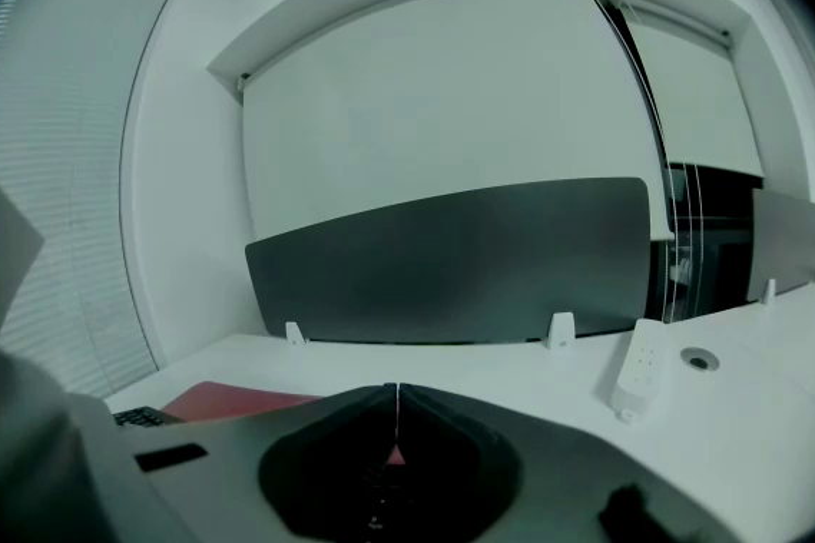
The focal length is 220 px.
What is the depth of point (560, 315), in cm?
27.8
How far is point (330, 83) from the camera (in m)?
0.484
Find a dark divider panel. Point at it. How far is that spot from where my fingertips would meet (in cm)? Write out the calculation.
Where the fingertips would meet: pixel (383, 380), depth ≈ 10.7 cm
Dark divider panel: pixel (451, 264), depth ≈ 31.7 cm
Forward = object depth - fingertip depth = 31.7 - 10.7 = 21.0 cm
Right of the fingertips ≈ 8.9 cm
Down from the fingertips ≈ -7.4 cm
Distance = √(forward² + right² + down²) = √(21.0² + 8.9² + (-7.4)²) = 24.0 cm
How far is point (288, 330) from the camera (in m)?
0.456
